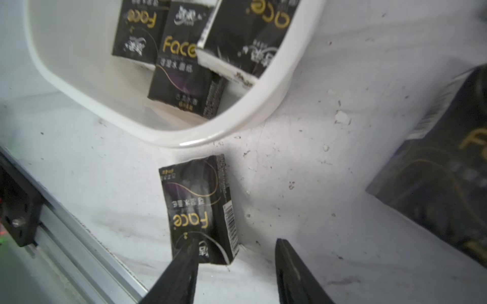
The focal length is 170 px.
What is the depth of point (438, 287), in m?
0.086
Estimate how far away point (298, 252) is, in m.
0.110
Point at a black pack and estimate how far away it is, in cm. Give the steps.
Location: (195, 181)
Endpoints: (168, 218), (232, 207)
Apparent size = √((232 - 168)² + (218 - 207)²) = 65 px
True size ≈ 4.3 cm
Depth = focal length · true size / apparent size = 170 · 4.3 / 65 = 11.2 cm
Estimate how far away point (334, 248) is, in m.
0.103
